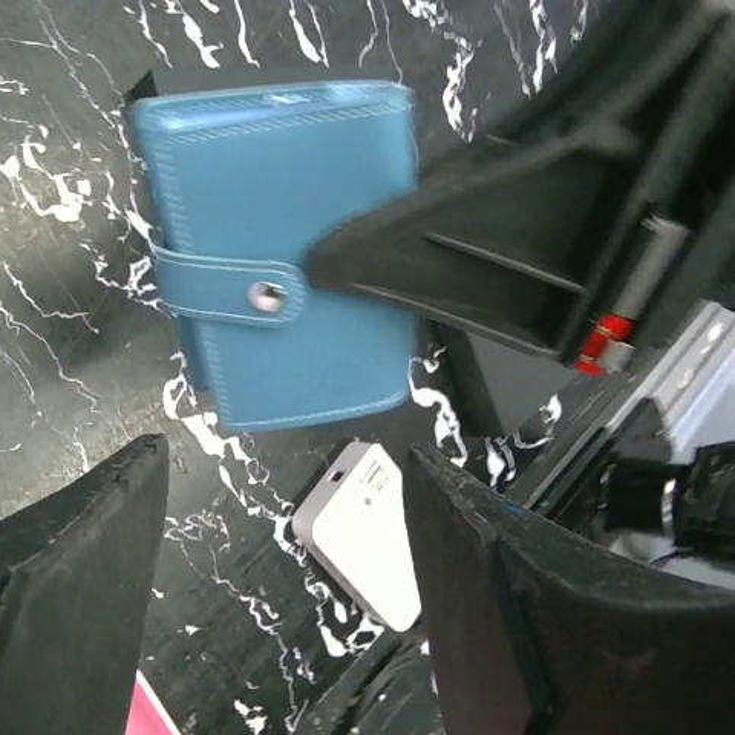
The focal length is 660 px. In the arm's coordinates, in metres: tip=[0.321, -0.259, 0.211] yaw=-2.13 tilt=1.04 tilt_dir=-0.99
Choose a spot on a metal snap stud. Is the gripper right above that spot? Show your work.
Metal snap stud: at (265, 294)
Spot straight below the gripper: (40, 419)
Gap right in the image ≈ 0.027 m
Gap up in the image ≈ 0.043 m
Image right, in the arm's axes = (cos(yaw), sin(yaw)) = (cos(-2.13), sin(-2.13)) = (-0.531, -0.848)
Image up, in the arm's axes = (-sin(yaw), cos(yaw)) = (0.848, -0.531)
Move = gap right · image right + gap up · image up = 0.027 · (-0.531, -0.848) + 0.043 · (0.848, -0.531) = (0.022, -0.046) m
Target = tip + move = (0.321, -0.259) + (0.022, -0.046) = (0.343, -0.305) m
Length of the move = √(0.022² + (-0.046)²) = 0.051 m
Lined up (within 0.02 m)? 0.051 ≥ 0.02, so no
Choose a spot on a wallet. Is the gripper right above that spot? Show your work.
Wallet: at (274, 160)
Spot straight below the gripper: (40, 419)
Gap right in the image ≈ 0.019 m
Gap up in the image ≈ 0.079 m
Image right, in the arm's axes = (cos(yaw), sin(yaw)) = (cos(-2.13), sin(-2.13)) = (-0.531, -0.848)
Image up, in the arm's axes = (-sin(yaw), cos(yaw)) = (0.848, -0.531)
Move = gap right · image right + gap up · image up = 0.019 · (-0.531, -0.848) + 0.079 · (0.848, -0.531) = (0.057, -0.058) m
Target = tip + move = (0.321, -0.259) + (0.057, -0.058) = (0.378, -0.317) m
Length of the move = √(0.057² + (-0.058)²) = 0.081 m
Lined up (within 0.02 m)? 0.081 ≥ 0.02, so no
